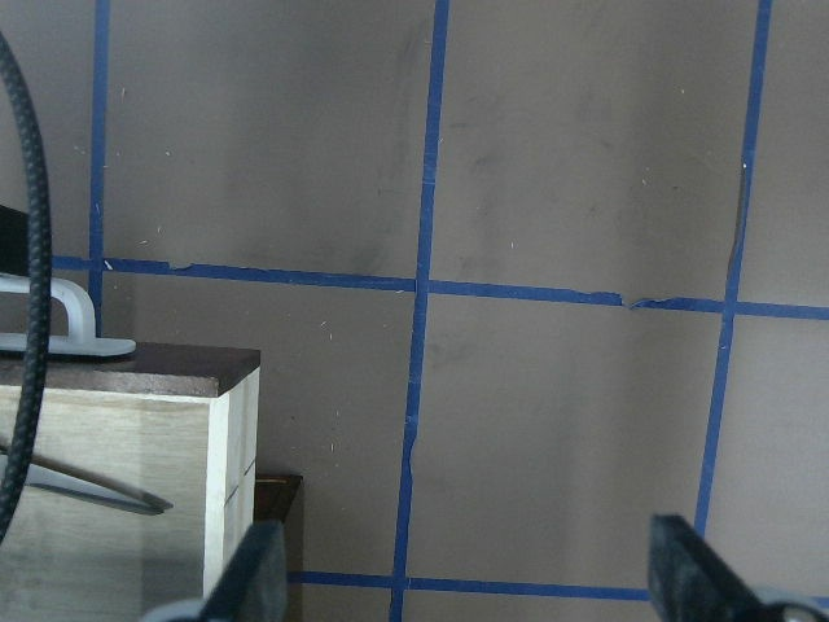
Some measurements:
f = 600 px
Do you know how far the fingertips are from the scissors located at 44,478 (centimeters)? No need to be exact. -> 27
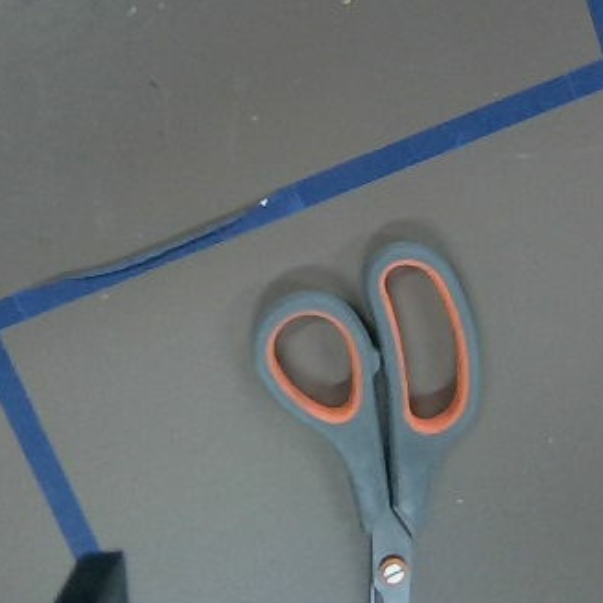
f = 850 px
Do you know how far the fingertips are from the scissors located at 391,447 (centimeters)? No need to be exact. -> 15
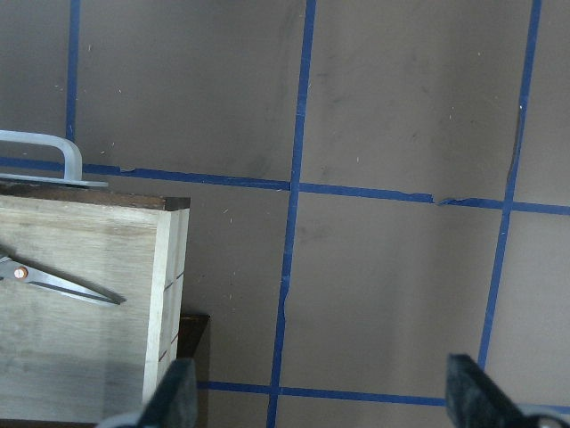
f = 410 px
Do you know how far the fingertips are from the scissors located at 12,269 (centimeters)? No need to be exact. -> 30
